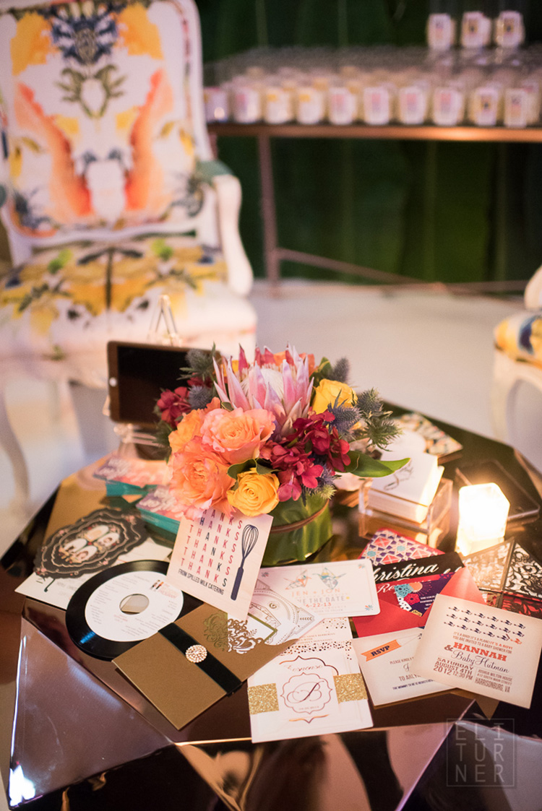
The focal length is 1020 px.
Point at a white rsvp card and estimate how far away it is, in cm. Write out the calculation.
Location: (310, 688)
Edge pixels: (253, 732), (354, 654)
Size in pixels = √((354 − 253)² + (732 − 654)²) = 128 px
Actual size ≈ 14.5 cm
Distance = focal length × actual size ÷ size in pixels = 1020 × 14.5 ÷ 128 = 115.5 cm
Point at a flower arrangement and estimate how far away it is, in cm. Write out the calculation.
Location: (268, 431)
Edge pixels: (160, 436), (394, 424)
Size in pixels = √((394 − 160)² + (436 − 424)²) = 234 px
Actual size ≈ 28.8 cm
Distance = focal length × actual size ÷ size in pixels = 1020 × 28.8 ÷ 234 = 125.5 cm
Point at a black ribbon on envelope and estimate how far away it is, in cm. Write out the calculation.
Location: (201, 658)
Edge pixels: (165, 626), (237, 688)
Size in pixels = √((237 − 165)² + (688 − 626)²) = 95 px
Actual size ≈ 11.3 cm
Distance = focal length × actual size ÷ size in pixels = 1020 × 11.3 ÷ 95 = 121.3 cm
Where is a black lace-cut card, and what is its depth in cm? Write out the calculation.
Location: (89, 544)
Edge pixels: (35, 567), (142, 521)
Size in pixels = √((142 − 35)² + (567 − 521)²) = 116 px
Actual size ≈ 16.3 cm
Distance = focal length × actual size ÷ size in pixels = 1020 × 16.3 ÷ 116 = 143.3 cm
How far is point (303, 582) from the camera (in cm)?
130.8
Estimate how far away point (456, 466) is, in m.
1.549
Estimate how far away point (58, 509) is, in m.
1.518
